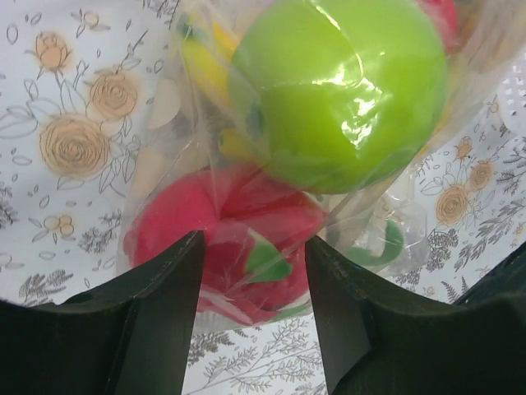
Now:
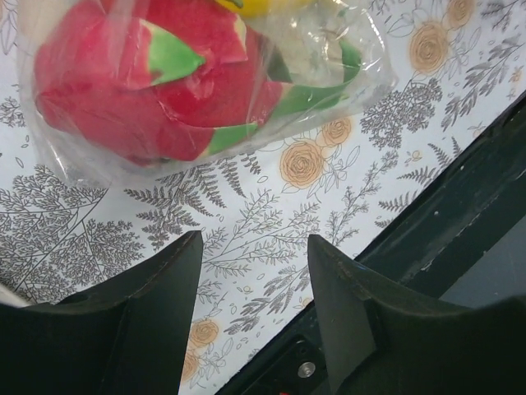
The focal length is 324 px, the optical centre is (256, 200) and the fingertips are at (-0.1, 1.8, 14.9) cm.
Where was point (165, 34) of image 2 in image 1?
[267, 244]
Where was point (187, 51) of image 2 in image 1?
[283, 264]
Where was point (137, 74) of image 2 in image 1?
[234, 272]
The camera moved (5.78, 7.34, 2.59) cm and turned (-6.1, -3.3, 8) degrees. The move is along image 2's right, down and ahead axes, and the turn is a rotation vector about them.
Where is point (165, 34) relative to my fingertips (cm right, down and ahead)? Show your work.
Same point in image 1: (267, 244)
Lens distortion: small
With the camera's turn undone = (267, 244) rotated by (6.1, 3.3, -8) degrees = (289, 206)
Shift in y = 206 - 34 = 172 px
Pixels from centre = 206 - 200 = 6 px
Depth = (focal length × move down - pixels from centre × move ahead) / shift = (324 × 7.34 - 6 × 2.59) / 172 = (2378.16 - 15.54) / 172 = 2362.62 / 172 = 13.7 cm
Right of the camera = (x - centre x) × depth / focal length = (165 - 256) × 13.7 / 324 = -3.8 cm
Down from the camera = (y - centre y) × depth / focal length = (34 - 200) × 13.7 / 324 = -7.0 cm
Offset = (right, down, depth) - fingertips = (-3.8, -7.0, 13.7) - (-0.1, 1.8, 14.9) = (-3.7, -8.8, -1.2) cm
Would the fingertips close on that exact spot? no
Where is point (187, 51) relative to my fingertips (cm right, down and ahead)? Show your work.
Same point in image 1: (283, 264)
Lens distortion: small
With the camera's turn undone = (283, 264) rotated by (6.1, 3.3, -8) degrees = (308, 224)
Shift in y = 224 - 51 = 173 px
Pixels from centre = 224 - 200 = 24 px
Depth = (focal length × move down - pixels from centre × move ahead) / shift = (324 × 7.34 - 24 × 2.59) / 173 = (2378.16 - 62.16) / 173 = 2316 / 173 = 13.4 cm
Right of the camera = (x - centre x) × depth / focal length = (187 - 256) × 13.4 / 324 = -2.9 cm
Down from the camera = (y - centre y) × depth / focal length = (51 - 200) × 13.4 / 324 = -6.2 cm
Offset = (right, down, depth) - fingertips = (-2.9, -6.2, 13.4) - (-0.1, 1.8, 14.9) = (-2.8, -8.0, -1.5) cm
Would the fingertips close on that exact spot? no
